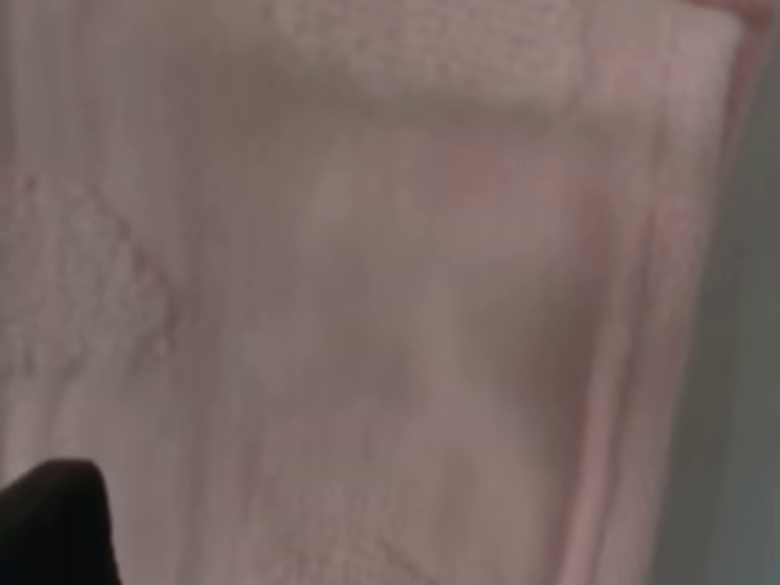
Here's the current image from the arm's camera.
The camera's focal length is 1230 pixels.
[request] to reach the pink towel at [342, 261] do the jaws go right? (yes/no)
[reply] No
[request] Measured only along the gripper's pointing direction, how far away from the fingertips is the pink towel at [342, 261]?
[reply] 4.1 centimeters
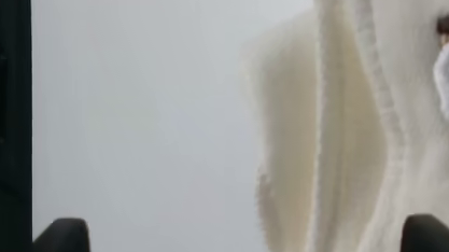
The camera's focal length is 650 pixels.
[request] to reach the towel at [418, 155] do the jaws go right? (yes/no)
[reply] Yes
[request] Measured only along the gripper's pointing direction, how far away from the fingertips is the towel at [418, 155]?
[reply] 2.1 centimeters
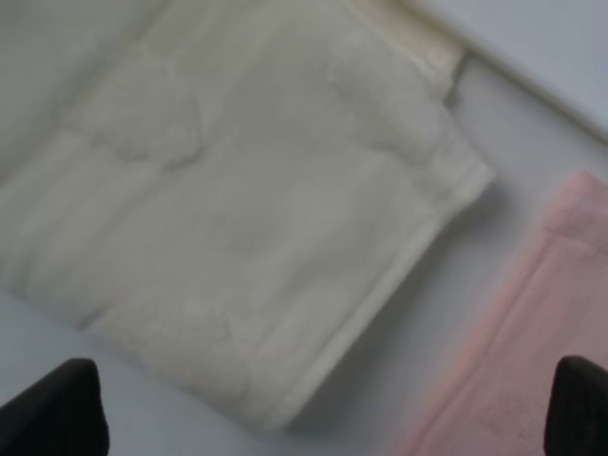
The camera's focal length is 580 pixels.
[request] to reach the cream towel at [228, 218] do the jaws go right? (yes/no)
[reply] No
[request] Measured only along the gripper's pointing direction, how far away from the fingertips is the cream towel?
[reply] 6.3 centimeters
